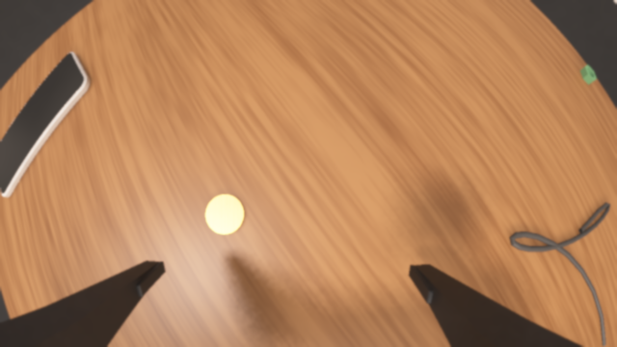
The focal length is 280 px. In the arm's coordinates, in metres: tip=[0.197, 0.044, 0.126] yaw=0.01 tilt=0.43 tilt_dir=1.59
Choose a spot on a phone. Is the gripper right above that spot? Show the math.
Phone: pixel (40, 119)
Spot straight below the gripper: (291, 266)
Gap right in the picture: about -0.244 m
Gap up in the picture: about 0.107 m
Picture right, in the arm's axes = (cos(yaw), sin(yaw)) = (cos(0.01), sin(0.01)) = (1.000, 0.010)
Picture up, in the arm's axes = (-sin(yaw), cos(yaw)) = (-0.010, 1.000)
Move = gap right * picture right + gap up * picture up = -0.244 * (1.000, 0.010) + 0.107 * (-0.010, 1.000) = (-0.245, 0.105) m
Goal = tip + move = (0.197, 0.044) + (-0.245, 0.105) = (-0.048, 0.149) m
Length of the move = sqrt((-0.245)^2 + 0.105^2) = 0.267 m
Lined up (within 0.02 m)? 0.267 >= 0.02, so no
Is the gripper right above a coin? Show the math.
Coin: pixel (225, 214)
Spot straight below the gripper: (291, 266)
Gap right in the picture: about -0.040 m
Gap up in the picture: about 0.030 m
Picture right, in the arm's axes = (cos(yaw), sin(yaw)) = (cos(0.01), sin(0.01)) = (1.000, 0.010)
Picture up, in the arm's axes = (-sin(yaw), cos(yaw)) = (-0.010, 1.000)
Move = gap right * picture right + gap up * picture up = -0.040 * (1.000, 0.010) + 0.030 * (-0.010, 1.000) = (-0.040, 0.030) m
Goal = tip + move = (0.197, 0.044) + (-0.040, 0.030) = (0.157, 0.074) m
Length of the move = sqrt((-0.040)^2 + 0.030^2) = 0.050 m
Lined up (within 0.02 m)? 0.050 >= 0.02, so no
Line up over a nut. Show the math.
Nut: pixel (588, 74)
Spot straight below the gripper: (291, 266)
Gap right in the picture: about 0.323 m
Gap up in the picture: about 0.166 m
Picture right, in the arm's axes = (cos(yaw), sin(yaw)) = (cos(0.01), sin(0.01)) = (1.000, 0.010)
Picture up, in the arm's axes = (-sin(yaw), cos(yaw)) = (-0.010, 1.000)
Move = gap right * picture right + gap up * picture up = 0.323 * (1.000, 0.010) + 0.166 * (-0.010, 1.000) = (0.321, 0.169) m
Goal = tip + move = (0.197, 0.044) + (0.321, 0.169) = (0.518, 0.213) m
Length of the move = sqrt(0.321^2 + 0.169^2) = 0.363 m
Lined up before the move (within 0.02 m)? 0.363 >= 0.02, so no
